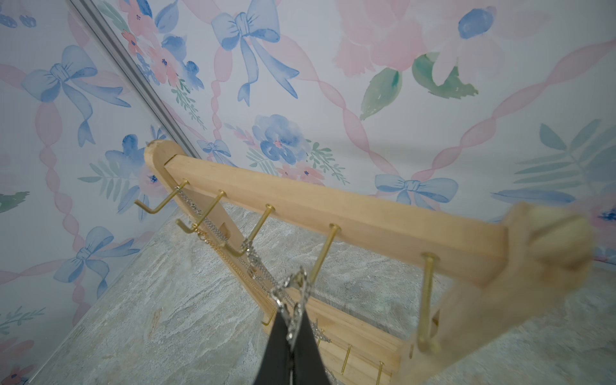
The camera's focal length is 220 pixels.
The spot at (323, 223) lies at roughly 10.8 cm from the camera.
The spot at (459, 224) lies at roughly 8.0 cm from the camera.
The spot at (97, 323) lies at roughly 51.1 cm from the camera.
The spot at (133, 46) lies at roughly 52.0 cm from the camera.
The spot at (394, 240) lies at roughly 9.0 cm from the camera.
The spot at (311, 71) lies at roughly 36.5 cm from the camera.
